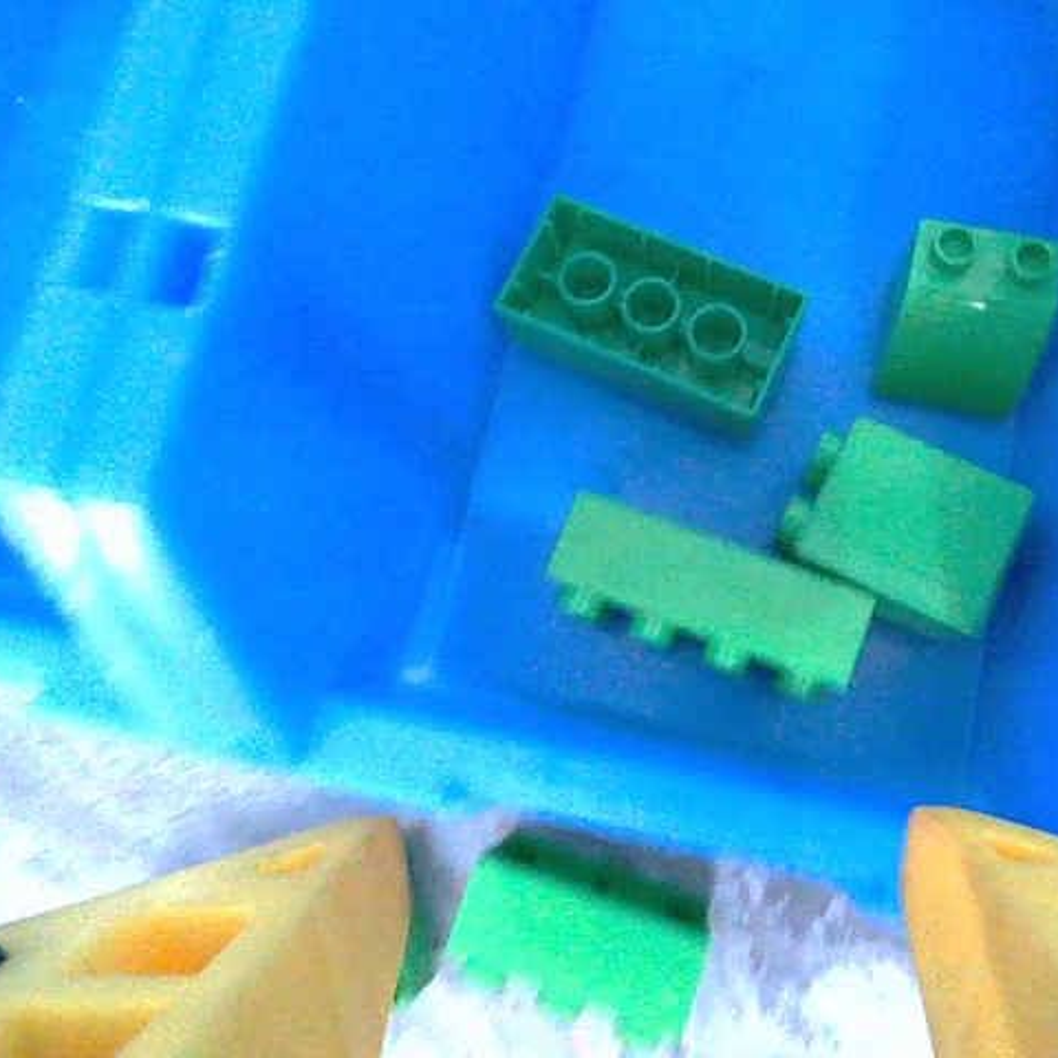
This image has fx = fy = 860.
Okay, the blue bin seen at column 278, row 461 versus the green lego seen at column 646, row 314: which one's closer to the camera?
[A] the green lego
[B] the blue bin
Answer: [B]
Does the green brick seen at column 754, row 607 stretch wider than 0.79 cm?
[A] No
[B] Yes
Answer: [B]
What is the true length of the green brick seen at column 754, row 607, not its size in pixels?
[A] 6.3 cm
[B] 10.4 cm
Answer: [A]
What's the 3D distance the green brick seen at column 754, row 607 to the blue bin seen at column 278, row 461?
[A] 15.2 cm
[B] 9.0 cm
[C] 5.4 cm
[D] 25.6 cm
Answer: [B]
